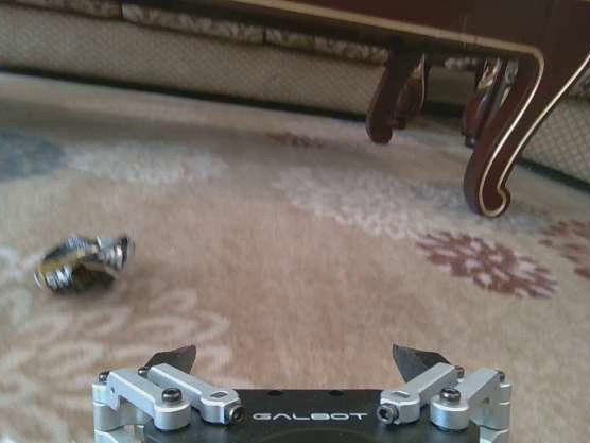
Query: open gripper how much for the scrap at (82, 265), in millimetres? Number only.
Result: 86
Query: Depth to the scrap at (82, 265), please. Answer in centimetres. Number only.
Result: 39.0
